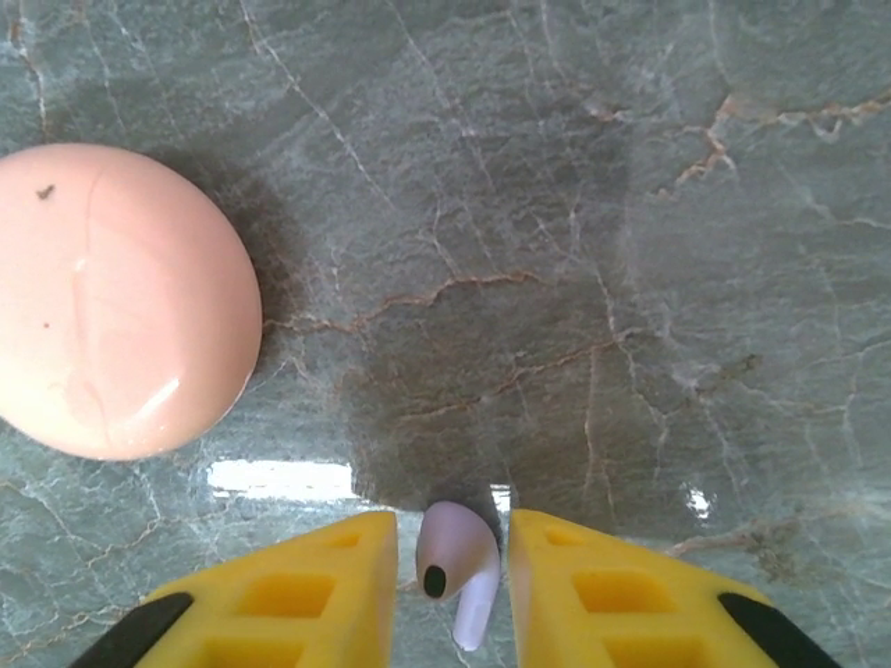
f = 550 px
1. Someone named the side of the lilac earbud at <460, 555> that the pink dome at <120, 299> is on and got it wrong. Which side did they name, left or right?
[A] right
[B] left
A
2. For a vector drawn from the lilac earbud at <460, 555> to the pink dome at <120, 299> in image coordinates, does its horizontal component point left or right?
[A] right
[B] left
B
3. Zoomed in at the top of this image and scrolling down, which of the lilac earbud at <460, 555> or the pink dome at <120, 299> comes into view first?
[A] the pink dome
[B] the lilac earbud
A
